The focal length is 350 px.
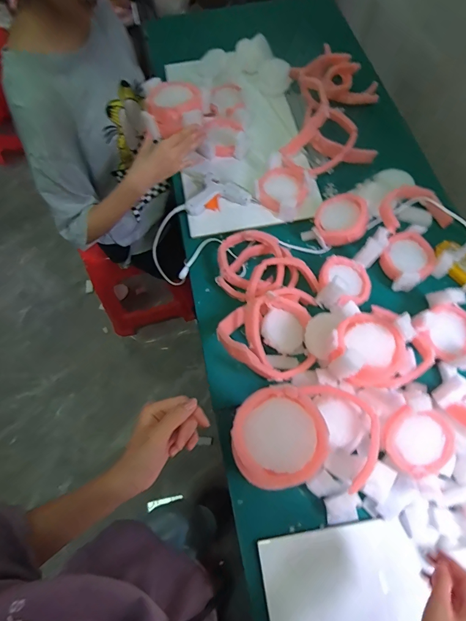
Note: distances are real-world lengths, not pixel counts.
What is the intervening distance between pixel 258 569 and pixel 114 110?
84.9cm

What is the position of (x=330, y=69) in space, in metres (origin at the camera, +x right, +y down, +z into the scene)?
(0.240, -0.592, 0.864)

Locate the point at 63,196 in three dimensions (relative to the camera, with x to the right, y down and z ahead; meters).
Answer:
(-0.336, -0.226, 0.697)

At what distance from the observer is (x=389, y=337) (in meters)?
0.53

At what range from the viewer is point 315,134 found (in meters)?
0.80

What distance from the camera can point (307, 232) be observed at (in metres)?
0.74

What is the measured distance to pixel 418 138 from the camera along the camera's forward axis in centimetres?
93.4

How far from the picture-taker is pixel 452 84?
85.3 cm

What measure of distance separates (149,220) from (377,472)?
2.479 feet

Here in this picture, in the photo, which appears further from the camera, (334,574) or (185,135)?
(185,135)

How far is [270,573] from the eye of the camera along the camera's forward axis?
0.54 m

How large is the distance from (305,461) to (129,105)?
73.9 cm

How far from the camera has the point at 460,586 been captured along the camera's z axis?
0.38 m

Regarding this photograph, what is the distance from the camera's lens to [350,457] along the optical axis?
563 millimetres

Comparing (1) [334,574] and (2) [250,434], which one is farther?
(1) [334,574]

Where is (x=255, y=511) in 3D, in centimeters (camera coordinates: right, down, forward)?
(3.5, 31.7, 55.4)

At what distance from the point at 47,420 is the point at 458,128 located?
1636mm

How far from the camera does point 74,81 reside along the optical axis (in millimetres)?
621

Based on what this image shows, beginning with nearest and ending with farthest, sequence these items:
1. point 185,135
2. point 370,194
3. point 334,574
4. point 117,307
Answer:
1. point 334,574
2. point 185,135
3. point 370,194
4. point 117,307

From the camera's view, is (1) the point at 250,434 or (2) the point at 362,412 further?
(2) the point at 362,412

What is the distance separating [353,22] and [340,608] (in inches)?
67.91

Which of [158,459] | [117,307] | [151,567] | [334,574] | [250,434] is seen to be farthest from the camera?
[117,307]

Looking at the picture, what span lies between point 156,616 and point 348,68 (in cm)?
109.0
